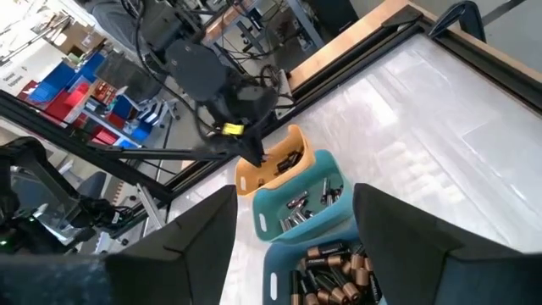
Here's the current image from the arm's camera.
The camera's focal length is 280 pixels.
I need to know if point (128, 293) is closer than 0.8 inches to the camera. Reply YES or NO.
NO
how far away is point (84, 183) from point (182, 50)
Approximately 113.2 inches
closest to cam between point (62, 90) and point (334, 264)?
Point (334, 264)
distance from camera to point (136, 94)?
Approximately 138.7 inches
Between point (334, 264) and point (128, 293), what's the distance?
Approximately 13.8 inches
